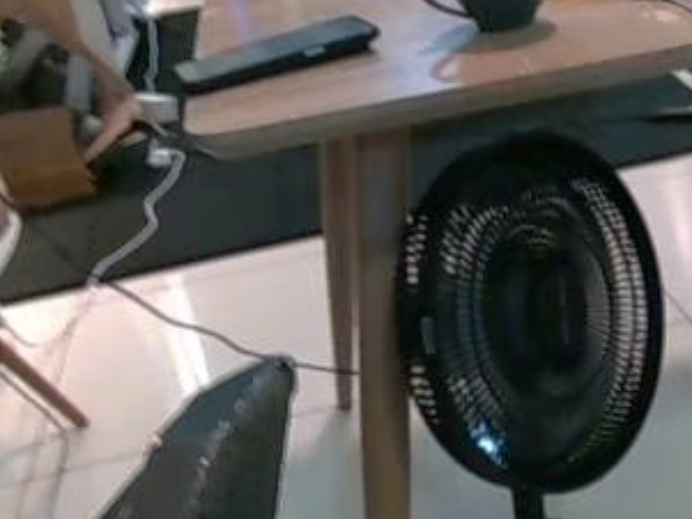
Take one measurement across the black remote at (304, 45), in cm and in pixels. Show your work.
Actual size ≈ 14.5 cm
Opposite edges: (182, 80), (372, 27)
Apparent size = √((372 − 182)² + (80 − 27)²) = 197 px
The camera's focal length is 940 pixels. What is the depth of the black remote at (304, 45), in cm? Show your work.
Depth = focal length × actual size ÷ apparent size = 940 × 14.5 ÷ 197 = 69.2 cm
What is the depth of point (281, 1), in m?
0.92
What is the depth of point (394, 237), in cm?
72.4
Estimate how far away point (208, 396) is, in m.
0.10
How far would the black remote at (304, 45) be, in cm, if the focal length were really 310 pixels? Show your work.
Depth = focal length × actual size ÷ apparent size = 310 × 14.5 ÷ 197 = 22.8 cm
